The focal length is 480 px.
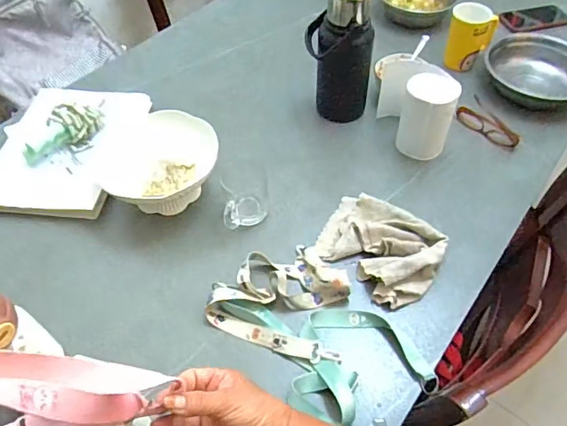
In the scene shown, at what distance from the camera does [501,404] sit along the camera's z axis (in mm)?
1505

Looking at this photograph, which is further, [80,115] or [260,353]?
[80,115]

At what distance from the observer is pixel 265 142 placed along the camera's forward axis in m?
0.899

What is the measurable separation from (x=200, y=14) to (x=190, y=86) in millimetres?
275

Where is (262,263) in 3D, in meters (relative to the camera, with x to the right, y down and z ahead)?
(-0.030, 0.073, 0.705)

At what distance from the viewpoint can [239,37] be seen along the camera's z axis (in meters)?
1.119

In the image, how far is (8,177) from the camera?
84.4 cm

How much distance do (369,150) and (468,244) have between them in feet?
0.819

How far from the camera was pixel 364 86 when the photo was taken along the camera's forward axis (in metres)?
0.890

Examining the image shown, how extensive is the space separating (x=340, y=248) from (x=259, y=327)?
170mm

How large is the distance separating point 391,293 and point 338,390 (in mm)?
159

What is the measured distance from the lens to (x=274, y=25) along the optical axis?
1.136 meters

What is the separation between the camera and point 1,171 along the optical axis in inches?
33.49

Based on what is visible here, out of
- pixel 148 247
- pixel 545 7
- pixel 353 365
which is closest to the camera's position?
pixel 353 365

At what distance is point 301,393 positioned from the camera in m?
0.606

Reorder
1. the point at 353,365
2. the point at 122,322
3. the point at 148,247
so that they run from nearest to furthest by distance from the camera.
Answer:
the point at 353,365 < the point at 122,322 < the point at 148,247

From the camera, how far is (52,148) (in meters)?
0.845

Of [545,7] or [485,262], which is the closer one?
[485,262]

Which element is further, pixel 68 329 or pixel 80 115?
pixel 80 115

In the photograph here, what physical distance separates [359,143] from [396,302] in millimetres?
336

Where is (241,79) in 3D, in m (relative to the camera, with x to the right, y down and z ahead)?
(-0.088, -0.286, 1.039)

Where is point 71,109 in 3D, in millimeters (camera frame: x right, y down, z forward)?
(-359, -176, 841)

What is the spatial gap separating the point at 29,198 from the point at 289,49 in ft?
1.998
